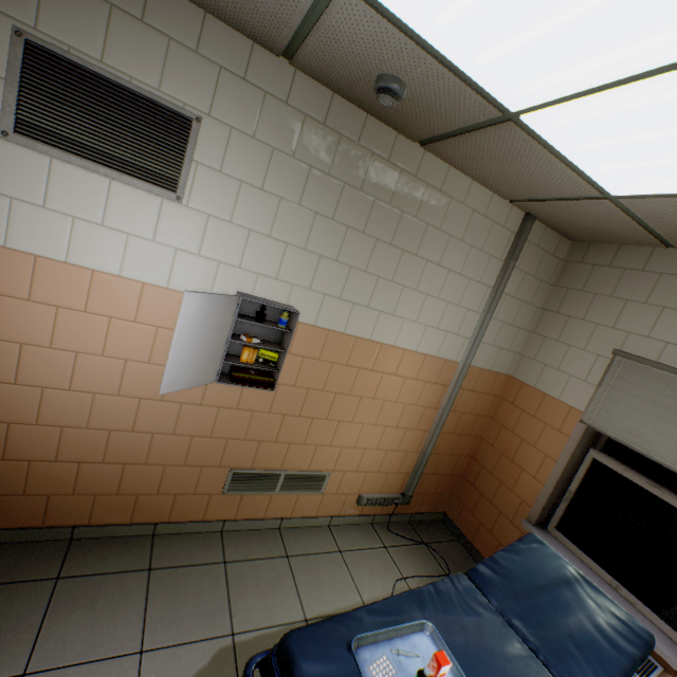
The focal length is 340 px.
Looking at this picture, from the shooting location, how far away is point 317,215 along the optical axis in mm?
2271

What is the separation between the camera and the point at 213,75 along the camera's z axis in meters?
1.82

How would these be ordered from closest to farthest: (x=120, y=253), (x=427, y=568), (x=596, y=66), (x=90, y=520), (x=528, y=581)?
(x=596, y=66), (x=120, y=253), (x=528, y=581), (x=90, y=520), (x=427, y=568)

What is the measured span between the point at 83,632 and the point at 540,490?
3.47 metres

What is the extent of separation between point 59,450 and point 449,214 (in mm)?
3152

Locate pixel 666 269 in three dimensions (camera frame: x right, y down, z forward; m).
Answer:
(2.55, -0.54, 2.62)

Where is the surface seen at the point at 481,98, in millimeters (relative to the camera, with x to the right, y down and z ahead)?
(691, -1155, 1632)

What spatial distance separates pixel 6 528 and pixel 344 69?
11.1ft

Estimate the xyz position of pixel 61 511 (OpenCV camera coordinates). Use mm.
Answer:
(-1831, 1145, 2240)

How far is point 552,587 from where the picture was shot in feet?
6.77

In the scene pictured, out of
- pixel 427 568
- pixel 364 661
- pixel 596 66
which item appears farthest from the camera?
pixel 427 568

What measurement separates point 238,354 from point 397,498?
2.27 m

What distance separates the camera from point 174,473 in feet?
8.09

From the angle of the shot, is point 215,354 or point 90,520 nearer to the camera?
point 215,354

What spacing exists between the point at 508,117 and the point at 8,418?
3.20 m

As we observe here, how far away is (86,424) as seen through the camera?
2.13m

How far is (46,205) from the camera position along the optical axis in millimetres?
1723

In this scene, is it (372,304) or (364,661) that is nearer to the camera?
(364,661)

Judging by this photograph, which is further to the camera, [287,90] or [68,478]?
[68,478]

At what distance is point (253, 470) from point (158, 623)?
1025 millimetres

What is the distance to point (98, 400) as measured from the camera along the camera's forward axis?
6.93 ft

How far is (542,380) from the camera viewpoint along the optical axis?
3273 millimetres

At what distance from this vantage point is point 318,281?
2.43 meters
